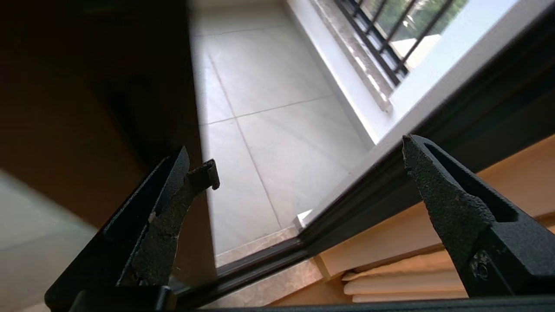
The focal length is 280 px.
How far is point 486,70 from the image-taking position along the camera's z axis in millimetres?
360

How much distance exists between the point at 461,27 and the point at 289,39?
43.45 inches

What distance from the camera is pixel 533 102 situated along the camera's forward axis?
1.102 feet

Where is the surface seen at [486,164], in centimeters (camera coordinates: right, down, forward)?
(31.2, 0.9, 41.1)

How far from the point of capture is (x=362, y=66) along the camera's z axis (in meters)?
1.387

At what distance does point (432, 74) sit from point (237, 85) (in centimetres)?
95.2

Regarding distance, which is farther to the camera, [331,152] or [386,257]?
[331,152]

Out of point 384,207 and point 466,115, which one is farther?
point 384,207

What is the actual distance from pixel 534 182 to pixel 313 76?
144.4 centimetres

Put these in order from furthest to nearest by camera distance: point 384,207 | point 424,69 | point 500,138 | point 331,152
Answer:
point 331,152
point 424,69
point 384,207
point 500,138

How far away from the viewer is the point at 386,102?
1286mm

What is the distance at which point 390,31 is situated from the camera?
4.306 feet

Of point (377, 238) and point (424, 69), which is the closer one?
point (377, 238)

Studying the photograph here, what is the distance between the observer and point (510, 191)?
40.8 centimetres

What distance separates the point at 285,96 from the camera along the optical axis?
159.0cm

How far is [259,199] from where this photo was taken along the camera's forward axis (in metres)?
1.283

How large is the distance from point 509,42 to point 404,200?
345mm

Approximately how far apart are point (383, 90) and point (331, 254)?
0.801 metres

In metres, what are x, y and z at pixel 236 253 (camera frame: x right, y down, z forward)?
(-0.174, 0.396, 1.151)

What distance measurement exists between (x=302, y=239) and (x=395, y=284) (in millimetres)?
452

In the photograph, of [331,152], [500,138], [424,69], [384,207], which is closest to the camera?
[500,138]

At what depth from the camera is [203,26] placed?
166.1 centimetres

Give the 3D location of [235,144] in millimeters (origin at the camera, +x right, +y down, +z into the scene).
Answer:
(-213, -65, 1378)
